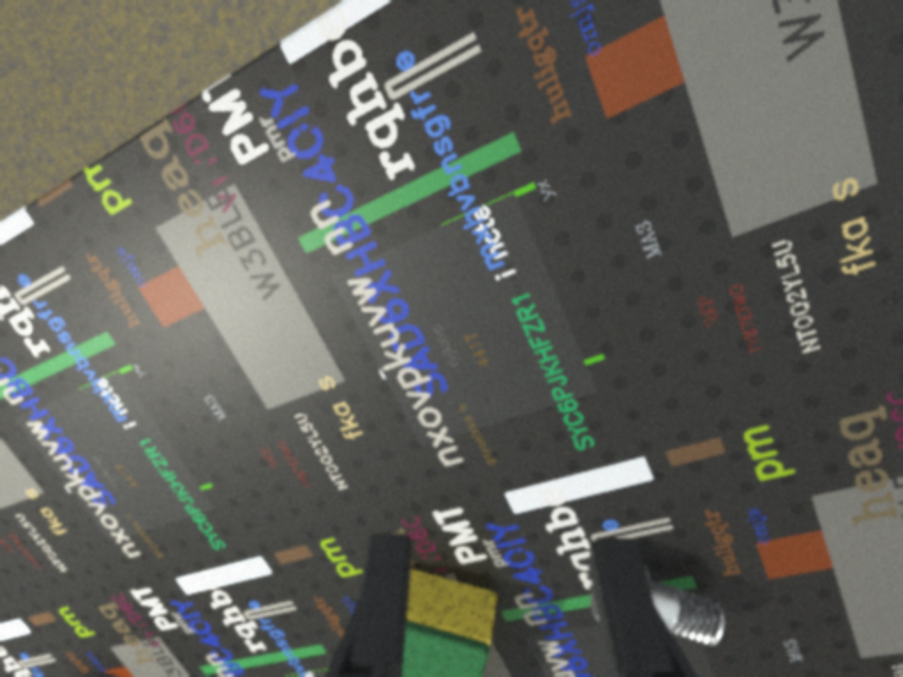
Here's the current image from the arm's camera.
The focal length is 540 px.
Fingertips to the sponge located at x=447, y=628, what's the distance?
189 mm
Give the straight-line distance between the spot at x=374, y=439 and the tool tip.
169 mm
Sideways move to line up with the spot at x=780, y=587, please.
146 mm right
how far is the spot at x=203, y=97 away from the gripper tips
213 mm
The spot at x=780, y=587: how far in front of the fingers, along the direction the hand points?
83 mm
